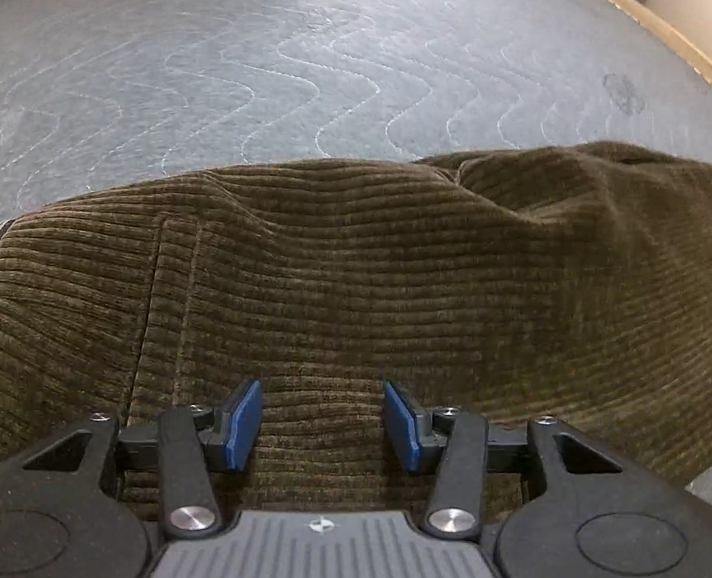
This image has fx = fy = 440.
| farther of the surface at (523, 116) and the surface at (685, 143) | The surface at (685, 143) |
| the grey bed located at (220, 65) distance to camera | 34.5 centimeters |
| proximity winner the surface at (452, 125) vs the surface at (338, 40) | The surface at (452, 125) |
